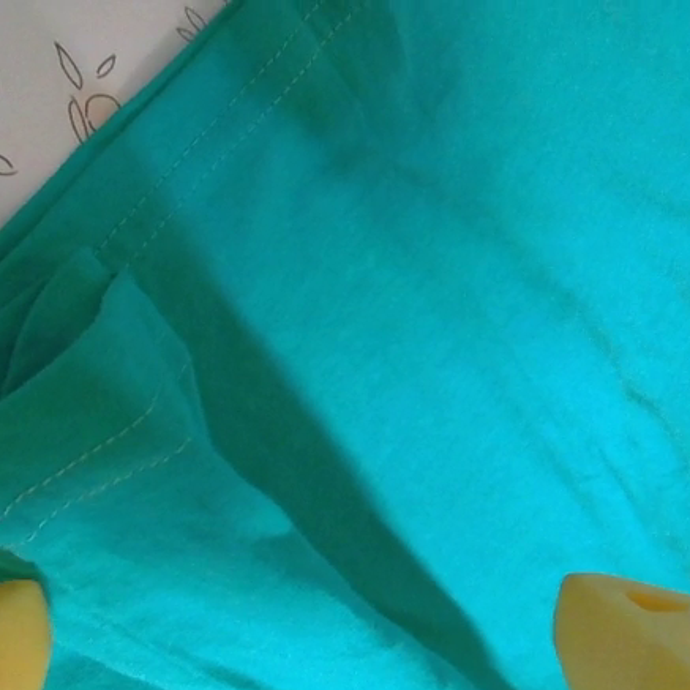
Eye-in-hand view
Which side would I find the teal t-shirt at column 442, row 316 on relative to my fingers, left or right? right
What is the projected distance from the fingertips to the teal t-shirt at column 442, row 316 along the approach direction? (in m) 0.092
